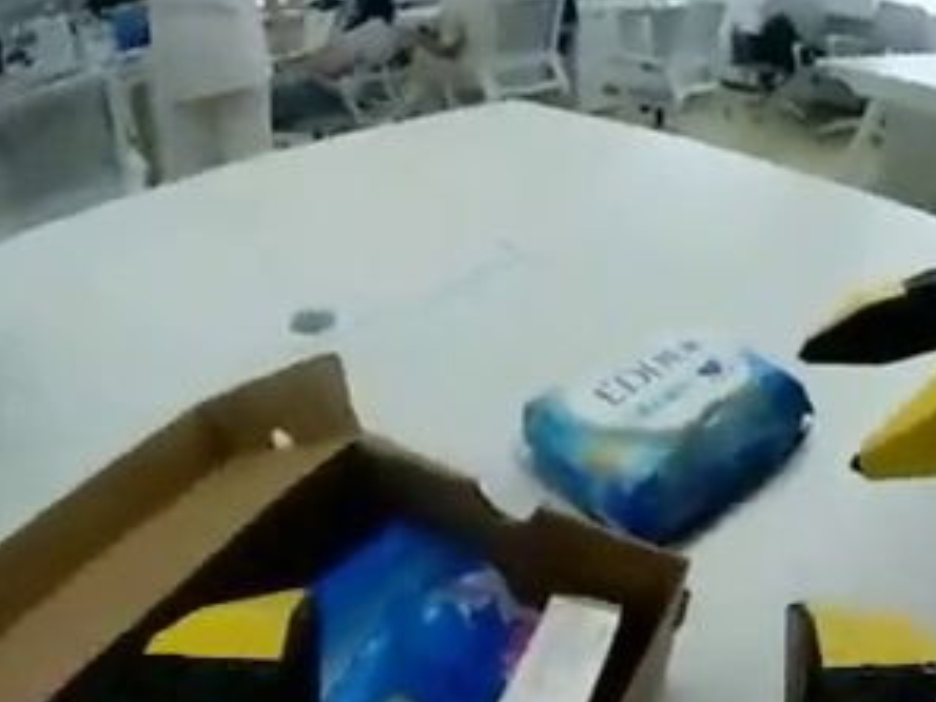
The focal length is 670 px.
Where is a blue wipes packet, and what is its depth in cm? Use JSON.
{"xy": [656, 444], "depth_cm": 32.1}
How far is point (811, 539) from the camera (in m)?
0.33
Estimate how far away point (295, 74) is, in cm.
285.8
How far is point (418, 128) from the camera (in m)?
1.12
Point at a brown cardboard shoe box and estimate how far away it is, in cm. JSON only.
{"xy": [96, 570], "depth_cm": 29.1}
